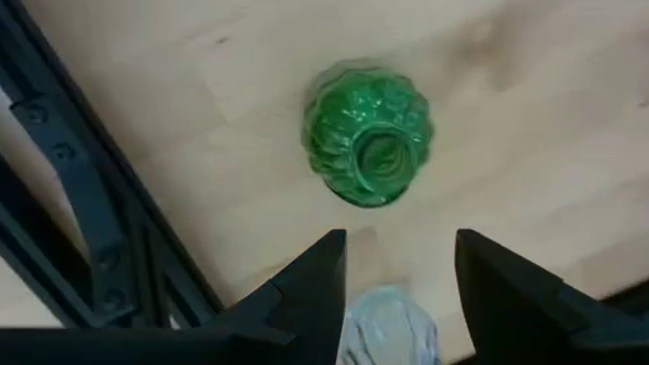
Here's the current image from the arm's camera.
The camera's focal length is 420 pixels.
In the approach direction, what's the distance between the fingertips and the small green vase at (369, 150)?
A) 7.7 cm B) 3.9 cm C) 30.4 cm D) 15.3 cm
A

